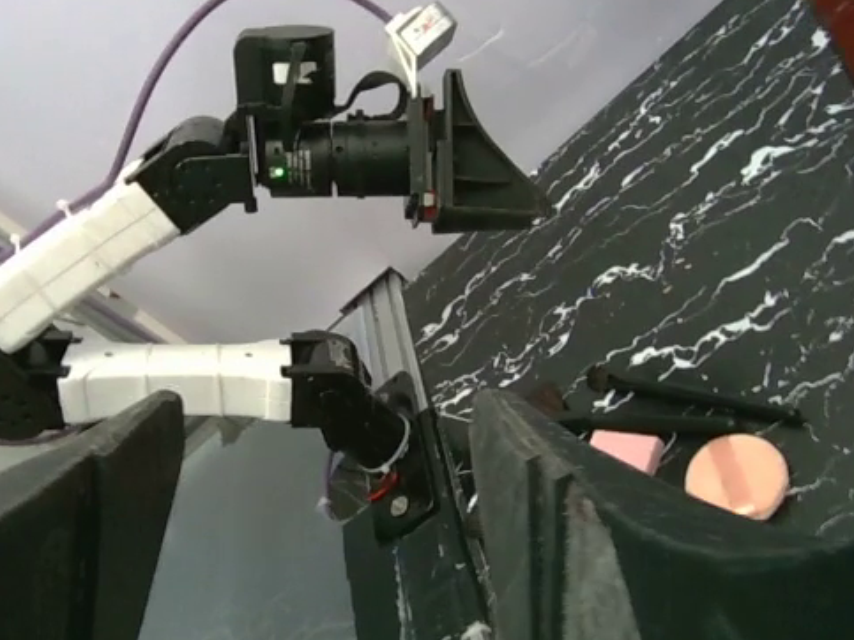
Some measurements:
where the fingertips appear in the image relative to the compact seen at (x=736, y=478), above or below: above
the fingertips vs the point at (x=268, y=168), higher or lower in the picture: lower
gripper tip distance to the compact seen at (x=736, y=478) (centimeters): 35.3
